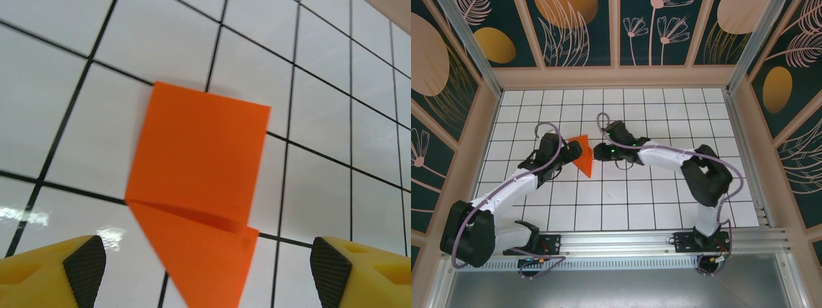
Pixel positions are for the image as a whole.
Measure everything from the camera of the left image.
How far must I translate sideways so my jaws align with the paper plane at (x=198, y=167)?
Approximately 0.6 centimetres to the left.

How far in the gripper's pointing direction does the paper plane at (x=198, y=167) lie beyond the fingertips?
Around 10.2 centimetres forward.

